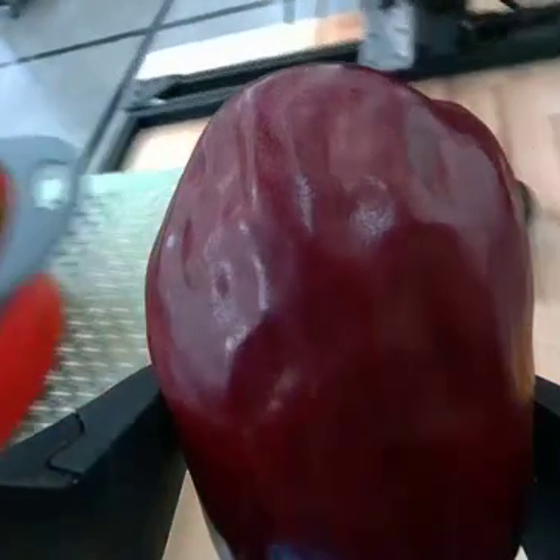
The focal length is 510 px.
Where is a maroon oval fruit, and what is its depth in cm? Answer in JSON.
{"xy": [346, 296], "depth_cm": 6.5}
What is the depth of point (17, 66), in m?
3.09
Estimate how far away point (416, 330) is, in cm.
6.5
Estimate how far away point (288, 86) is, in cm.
7.4
